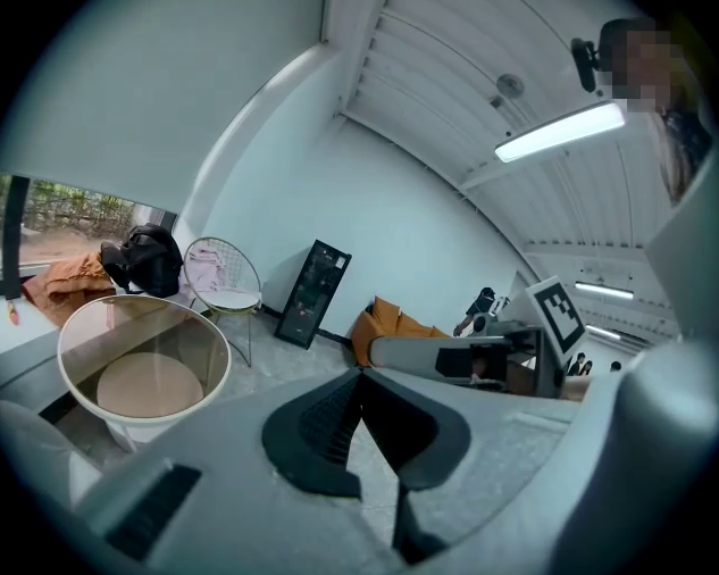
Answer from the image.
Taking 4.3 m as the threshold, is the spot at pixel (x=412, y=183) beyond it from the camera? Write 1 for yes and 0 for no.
0
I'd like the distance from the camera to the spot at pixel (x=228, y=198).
0.89 m
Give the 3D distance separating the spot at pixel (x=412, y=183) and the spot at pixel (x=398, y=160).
0.38 m
